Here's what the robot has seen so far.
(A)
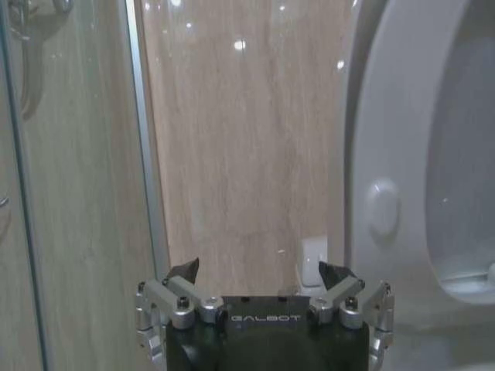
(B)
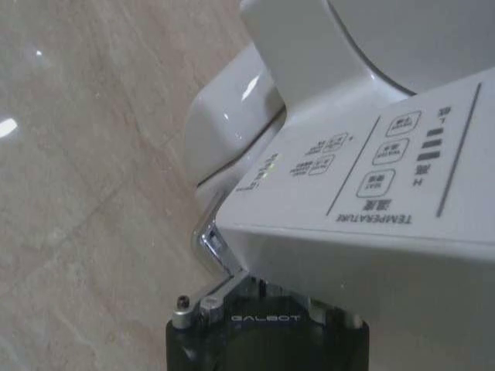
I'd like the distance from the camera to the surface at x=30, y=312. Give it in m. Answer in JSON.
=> {"result_m": 0.406}
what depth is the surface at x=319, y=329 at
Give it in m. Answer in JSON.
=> {"result_m": 0.121}
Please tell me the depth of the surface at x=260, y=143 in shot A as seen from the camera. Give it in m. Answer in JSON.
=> {"result_m": 0.709}
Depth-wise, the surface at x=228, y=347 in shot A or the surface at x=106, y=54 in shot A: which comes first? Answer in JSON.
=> {"result": "surface at x=228, y=347 in shot A"}
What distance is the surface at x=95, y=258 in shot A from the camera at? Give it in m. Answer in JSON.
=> {"result_m": 0.694}
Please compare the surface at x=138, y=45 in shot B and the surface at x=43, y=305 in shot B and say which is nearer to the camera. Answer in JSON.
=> {"result": "surface at x=43, y=305 in shot B"}
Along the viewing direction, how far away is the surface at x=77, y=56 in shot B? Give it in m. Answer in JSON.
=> {"result_m": 0.485}
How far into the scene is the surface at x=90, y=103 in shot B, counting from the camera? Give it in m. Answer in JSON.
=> {"result_m": 0.487}
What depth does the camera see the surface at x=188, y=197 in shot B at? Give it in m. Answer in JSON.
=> {"result_m": 0.550}
